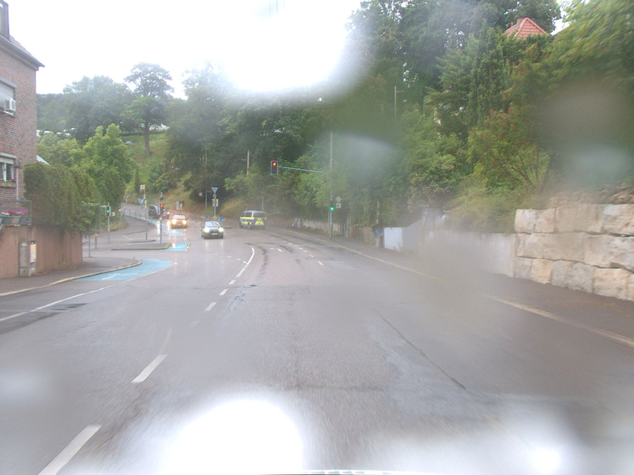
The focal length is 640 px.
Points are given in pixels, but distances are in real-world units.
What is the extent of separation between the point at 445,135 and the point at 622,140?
23.7m

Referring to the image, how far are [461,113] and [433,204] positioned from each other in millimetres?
10799

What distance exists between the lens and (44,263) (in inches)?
913

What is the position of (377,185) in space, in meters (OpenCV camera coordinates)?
(4.09, -3.30, 42.98)

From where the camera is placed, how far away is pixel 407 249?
38.6 metres

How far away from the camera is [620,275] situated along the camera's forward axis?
45.8 ft

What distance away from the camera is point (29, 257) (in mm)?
21001

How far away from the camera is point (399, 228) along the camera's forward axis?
1545 inches

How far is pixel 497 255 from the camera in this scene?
21.9 metres

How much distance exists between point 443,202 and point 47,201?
2056 centimetres

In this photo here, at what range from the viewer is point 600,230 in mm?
15242

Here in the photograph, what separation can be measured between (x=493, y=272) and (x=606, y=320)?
35.9 ft

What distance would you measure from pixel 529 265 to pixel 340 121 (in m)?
56.5

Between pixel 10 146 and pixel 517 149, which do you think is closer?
pixel 517 149

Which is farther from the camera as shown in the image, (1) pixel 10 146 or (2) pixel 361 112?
(2) pixel 361 112

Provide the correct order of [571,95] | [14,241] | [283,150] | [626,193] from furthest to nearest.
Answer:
[283,150] → [14,241] → [571,95] → [626,193]

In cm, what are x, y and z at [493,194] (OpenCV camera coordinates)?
(702, -161, 2563)

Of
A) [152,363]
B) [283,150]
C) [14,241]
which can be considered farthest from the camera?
[283,150]

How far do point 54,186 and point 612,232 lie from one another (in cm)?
1810

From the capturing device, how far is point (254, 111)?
7534 centimetres

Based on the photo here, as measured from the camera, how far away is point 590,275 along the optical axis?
50.4ft

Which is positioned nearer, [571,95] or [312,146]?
[571,95]

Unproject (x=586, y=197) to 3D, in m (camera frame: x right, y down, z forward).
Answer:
(7.13, -1.01, 17.02)
